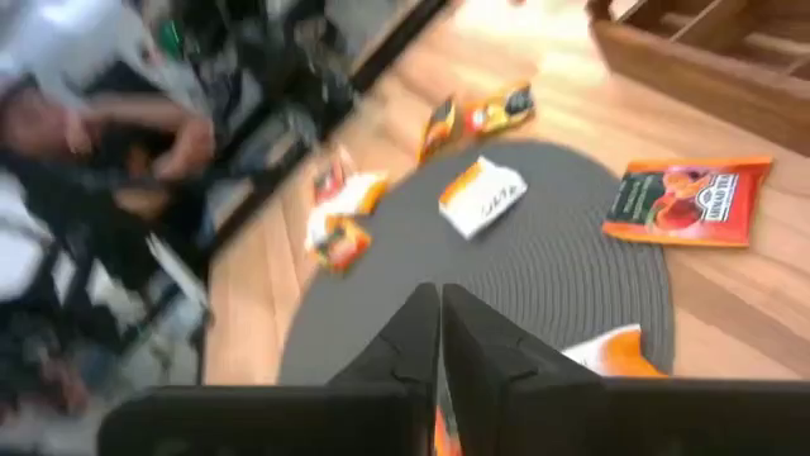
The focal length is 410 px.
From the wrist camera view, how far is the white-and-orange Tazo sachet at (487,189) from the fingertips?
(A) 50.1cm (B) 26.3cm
B
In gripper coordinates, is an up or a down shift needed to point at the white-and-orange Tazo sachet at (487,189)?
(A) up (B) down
B
